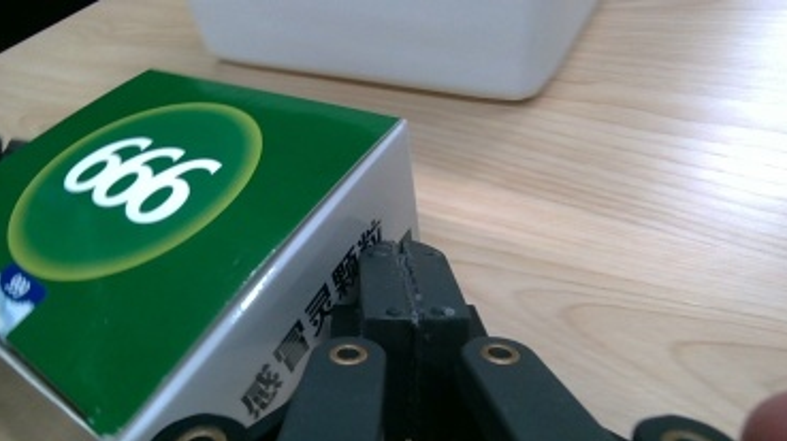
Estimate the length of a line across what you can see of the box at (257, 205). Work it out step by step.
True size ≈ 8.6 cm
Edges: (14, 368), (390, 117)
Size in pixels = √((390 - 14)² + (368 - 117)²) = 452 px
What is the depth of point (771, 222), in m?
0.149
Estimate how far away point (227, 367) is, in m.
0.076
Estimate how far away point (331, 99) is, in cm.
24.9
